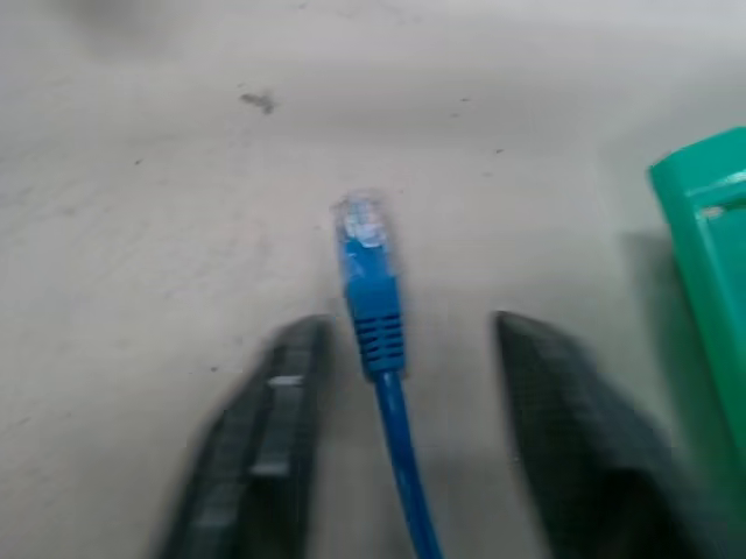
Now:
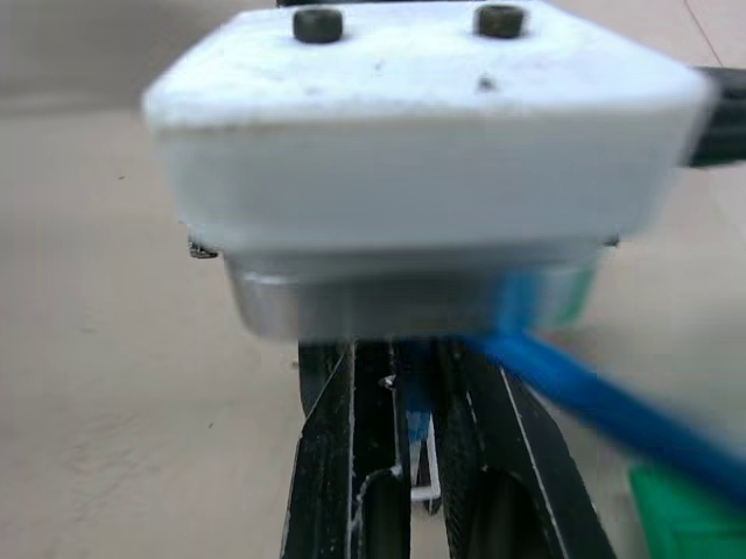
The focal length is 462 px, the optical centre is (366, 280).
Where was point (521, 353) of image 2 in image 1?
moved
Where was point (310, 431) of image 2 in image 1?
on the gripper
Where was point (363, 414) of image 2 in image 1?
moved
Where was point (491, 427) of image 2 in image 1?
moved
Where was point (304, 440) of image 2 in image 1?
on the gripper
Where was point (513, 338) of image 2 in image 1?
moved
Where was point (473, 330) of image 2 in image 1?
moved
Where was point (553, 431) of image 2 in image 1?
on the gripper
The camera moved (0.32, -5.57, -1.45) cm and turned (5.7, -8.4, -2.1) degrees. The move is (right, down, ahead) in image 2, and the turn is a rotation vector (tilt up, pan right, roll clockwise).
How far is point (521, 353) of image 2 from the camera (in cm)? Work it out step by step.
In image 1: it moved, so can't triangulate
Depth by eye ≈ 6.6 cm
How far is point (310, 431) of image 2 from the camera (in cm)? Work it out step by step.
In image 1: it moves with the camera, so can't triangulate
Depth by eye ≈ 6.5 cm
